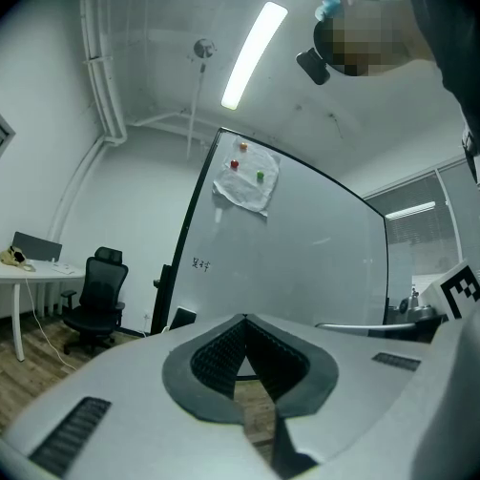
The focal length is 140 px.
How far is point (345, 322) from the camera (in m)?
0.540
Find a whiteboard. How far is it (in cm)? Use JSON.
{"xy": [310, 263], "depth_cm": 51.4}
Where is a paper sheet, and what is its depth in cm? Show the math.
Position in the image: (240, 185)
Endpoints: (222, 164), (274, 186)
Apparent span = sqrt((274 - 222)^2 + (186 - 164)^2) = 56 px
Actual span: about 20.1 cm
Distance from the camera = focal length * actual span / apparent span = 140 * 20.1 / 56 = 50.2 cm
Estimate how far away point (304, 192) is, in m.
0.567
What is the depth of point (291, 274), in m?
0.480
